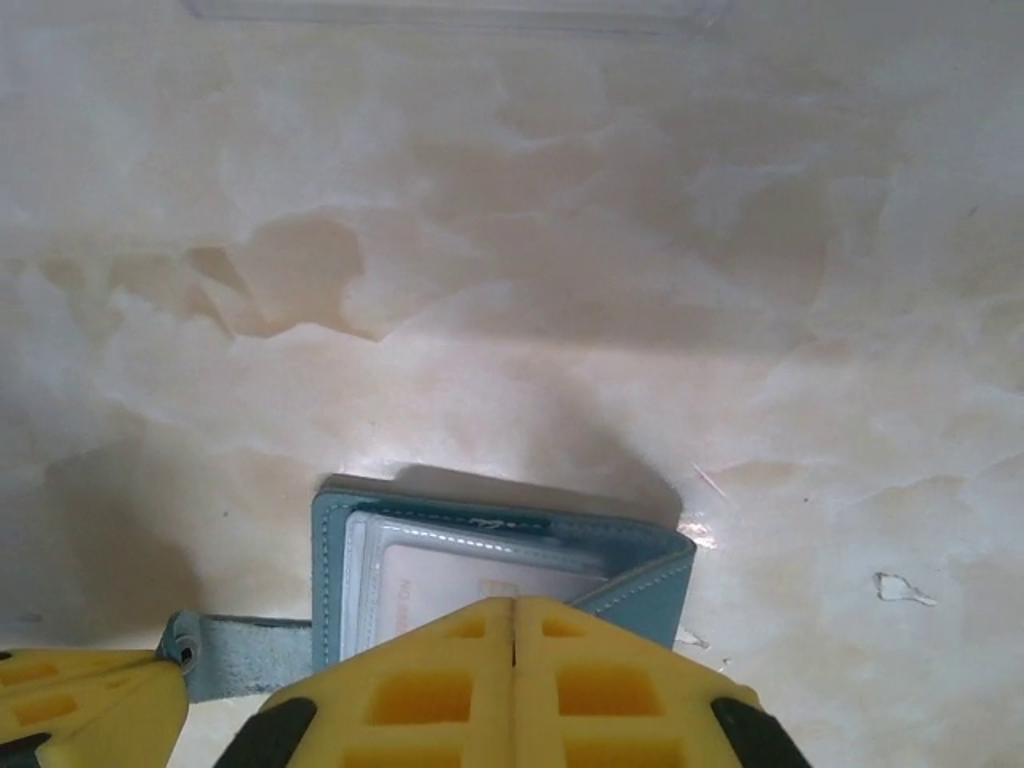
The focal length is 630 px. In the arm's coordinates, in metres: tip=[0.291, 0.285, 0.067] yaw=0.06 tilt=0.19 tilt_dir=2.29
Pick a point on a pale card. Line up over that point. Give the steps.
Pale card: at (440, 580)
Spot straight below the gripper: (543, 470)
Gap right in the image ≈ -0.024 m
Gap up in the image ≈ -0.026 m
Image right, in the arm's axes = (cos(yaw), sin(yaw)) = (cos(0.06), sin(0.06)) = (0.998, 0.060)
Image up, in the arm's axes = (-sin(yaw), cos(yaw)) = (-0.060, 0.998)
Move = gap right × image right + gap up × image up = -0.024 × (0.998, 0.060) + (-0.026) × (-0.060, 0.998) = (-0.022, -0.027) m
Goal = tip + move = (0.291, 0.285) + (-0.022, -0.027) = (0.269, 0.258) m
Length of the move = √((-0.022)² + (-0.027)²) = 0.035 m
Lined up to begin with (within 0.02 m)? 0.035 ≥ 0.02, so no
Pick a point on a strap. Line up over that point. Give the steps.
Strap: at (240, 656)
Spot straight below the gripper: (543, 470)
Gap right in the image ≈ -0.078 m
Gap up in the image ≈ -0.052 m
Image right, in the arm's axes = (cos(yaw), sin(yaw)) = (cos(0.06), sin(0.06)) = (0.998, 0.060)
Image up, in the arm's axes = (-sin(yaw), cos(yaw)) = (-0.060, 0.998)
Move = gap right × image right + gap up × image up = -0.078 × (0.998, 0.060) + (-0.052) × (-0.060, 0.998) = (-0.075, -0.057) m
Goal = tip + move = (0.291, 0.285) + (-0.075, -0.057) = (0.216, 0.228) m
Length of the move = √((-0.075)² + (-0.057)²) = 0.094 m
Lined up to begin with (within 0.02 m)? 0.094 ≥ 0.02, so no
